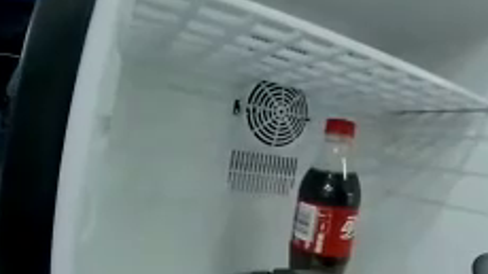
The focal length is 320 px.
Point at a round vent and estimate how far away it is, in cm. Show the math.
Location: (272, 113)
Opposite edges: (247, 105), (306, 125)
Size in pixels = sqrt((306 - 247)^2 + (125 - 105)^2) = 62 px
Physical size ≈ 7.7 cm
Depth = focal length * physical size / size in pixels = 320 * 7.7 / 62 = 39.7 cm
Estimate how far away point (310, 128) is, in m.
0.40
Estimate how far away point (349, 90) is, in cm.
34.1
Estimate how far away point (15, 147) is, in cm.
9.5
